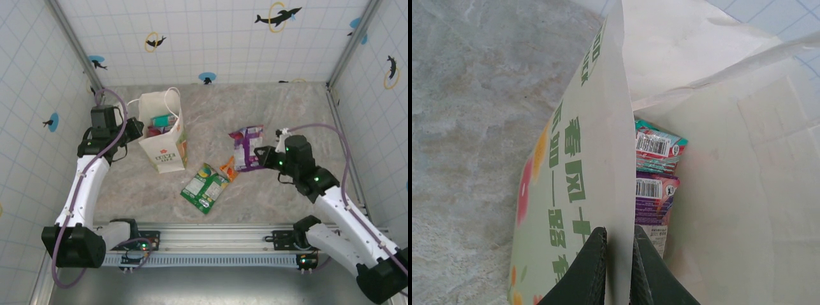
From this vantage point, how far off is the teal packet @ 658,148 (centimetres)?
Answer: 25.0
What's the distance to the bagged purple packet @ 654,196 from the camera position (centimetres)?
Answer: 23.0
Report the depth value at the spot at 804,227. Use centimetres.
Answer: 15.9
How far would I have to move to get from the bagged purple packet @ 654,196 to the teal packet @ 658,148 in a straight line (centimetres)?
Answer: 4.9
